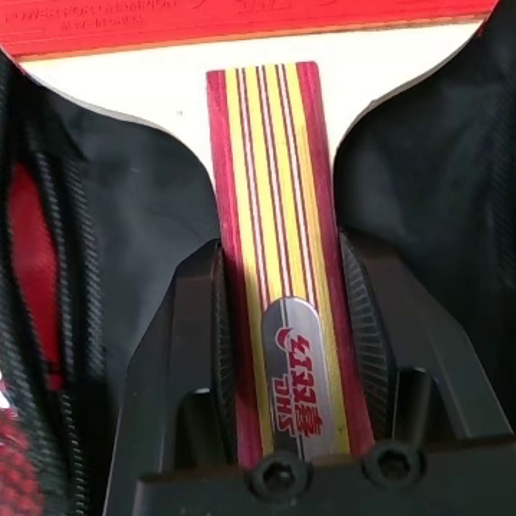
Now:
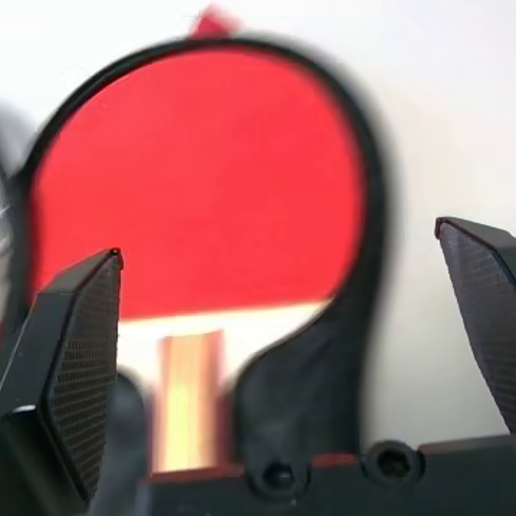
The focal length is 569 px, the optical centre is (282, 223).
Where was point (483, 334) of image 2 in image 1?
on the gripper
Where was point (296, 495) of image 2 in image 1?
on the gripper
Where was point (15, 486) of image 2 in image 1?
on the gripper
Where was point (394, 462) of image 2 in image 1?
on the gripper
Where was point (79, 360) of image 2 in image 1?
on the gripper
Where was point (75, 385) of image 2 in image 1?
on the gripper
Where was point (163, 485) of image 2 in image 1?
on the gripper
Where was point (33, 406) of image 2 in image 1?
on the gripper
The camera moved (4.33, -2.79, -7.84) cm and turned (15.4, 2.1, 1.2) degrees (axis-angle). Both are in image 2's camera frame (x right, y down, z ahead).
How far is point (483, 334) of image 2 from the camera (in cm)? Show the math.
Same point in image 1: it moves with the camera, so can't triangulate
Depth by eye ~ 11.1 cm
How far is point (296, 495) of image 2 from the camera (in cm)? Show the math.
Same point in image 1: it moves with the camera, so can't triangulate
Depth by eye ~ 6.0 cm
